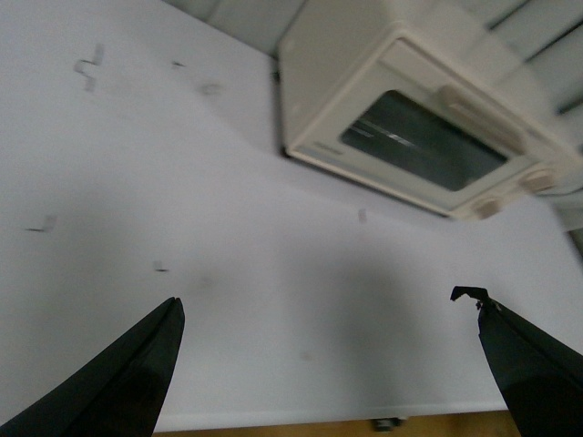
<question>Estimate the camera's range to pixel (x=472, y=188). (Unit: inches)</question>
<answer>18.4</answer>
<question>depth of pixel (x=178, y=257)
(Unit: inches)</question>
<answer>12.1</answer>
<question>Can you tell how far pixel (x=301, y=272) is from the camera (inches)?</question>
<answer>14.6</answer>
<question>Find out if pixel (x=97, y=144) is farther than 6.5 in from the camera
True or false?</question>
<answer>True</answer>
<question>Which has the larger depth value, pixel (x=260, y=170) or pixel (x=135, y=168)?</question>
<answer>pixel (x=260, y=170)</answer>
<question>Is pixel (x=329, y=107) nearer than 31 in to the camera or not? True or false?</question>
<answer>True</answer>
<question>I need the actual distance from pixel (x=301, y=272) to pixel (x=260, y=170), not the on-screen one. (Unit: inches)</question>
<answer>4.8</answer>
